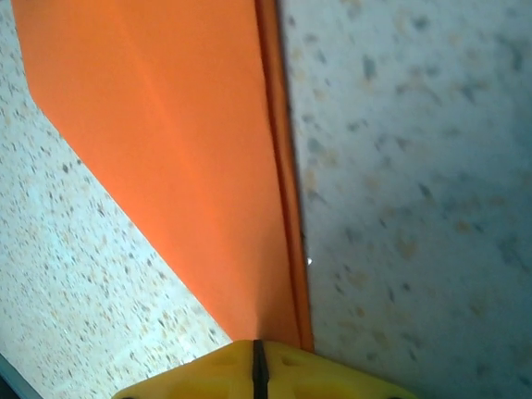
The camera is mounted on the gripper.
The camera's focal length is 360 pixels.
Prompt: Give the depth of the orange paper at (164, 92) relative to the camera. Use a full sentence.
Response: The estimated depth of the orange paper from the camera is 8.4 cm.

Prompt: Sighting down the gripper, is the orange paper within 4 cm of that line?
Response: no

